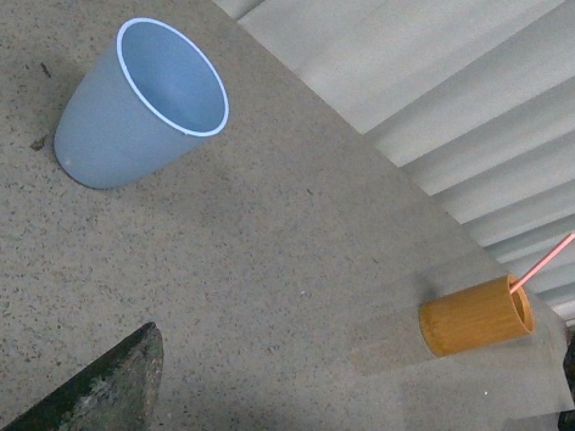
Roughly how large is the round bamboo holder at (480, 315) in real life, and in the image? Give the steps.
Physical size: about 14.3 cm
Edge pixels: (423, 333), (528, 301)
Size in pixels = sqrt((528 - 423)^2 + (333 - 301)^2) = 110 px
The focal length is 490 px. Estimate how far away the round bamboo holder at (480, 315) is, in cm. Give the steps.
Depth = focal length * physical size / size in pixels = 490 * 14.3 / 110 = 63.7 cm
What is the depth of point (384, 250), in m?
0.655
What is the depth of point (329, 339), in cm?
48.7
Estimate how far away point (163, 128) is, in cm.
27.0
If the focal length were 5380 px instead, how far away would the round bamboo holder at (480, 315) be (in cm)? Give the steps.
Depth = focal length * physical size / size in pixels = 5380 * 14.3 / 110 = 699.4 cm
